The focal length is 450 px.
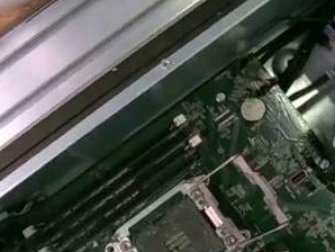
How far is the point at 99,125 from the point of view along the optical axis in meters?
0.222

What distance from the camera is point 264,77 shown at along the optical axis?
0.372 meters

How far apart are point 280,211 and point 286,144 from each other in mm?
78

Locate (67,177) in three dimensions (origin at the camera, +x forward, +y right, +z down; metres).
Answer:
(0.361, -0.081, 0.042)

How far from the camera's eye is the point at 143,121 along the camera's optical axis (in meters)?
0.356

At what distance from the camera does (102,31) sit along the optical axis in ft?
1.326

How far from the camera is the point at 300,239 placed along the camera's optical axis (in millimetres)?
354

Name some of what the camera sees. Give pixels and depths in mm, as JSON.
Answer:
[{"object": "dark square socket", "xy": [175, 239], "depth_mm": 354}]

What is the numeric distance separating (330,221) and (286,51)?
0.492 ft

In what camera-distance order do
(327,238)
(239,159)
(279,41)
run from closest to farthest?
1. (239,159)
2. (327,238)
3. (279,41)

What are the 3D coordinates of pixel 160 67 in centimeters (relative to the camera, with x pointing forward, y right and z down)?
(22.2, -0.3, -2.8)

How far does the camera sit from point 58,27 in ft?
1.331

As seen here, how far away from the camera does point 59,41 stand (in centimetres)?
40.4

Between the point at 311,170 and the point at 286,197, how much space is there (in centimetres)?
3.0

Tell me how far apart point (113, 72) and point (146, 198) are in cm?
16.2

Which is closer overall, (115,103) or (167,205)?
(115,103)

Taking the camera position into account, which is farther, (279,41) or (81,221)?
(279,41)

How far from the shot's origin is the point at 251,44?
359mm
